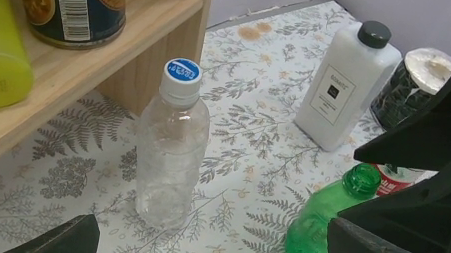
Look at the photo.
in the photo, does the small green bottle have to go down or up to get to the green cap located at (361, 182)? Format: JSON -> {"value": "up"}
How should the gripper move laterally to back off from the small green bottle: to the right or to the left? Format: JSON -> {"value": "left"}
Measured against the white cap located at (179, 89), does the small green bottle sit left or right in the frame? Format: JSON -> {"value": "right"}
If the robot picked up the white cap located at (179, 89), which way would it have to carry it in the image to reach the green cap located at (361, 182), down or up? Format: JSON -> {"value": "down"}
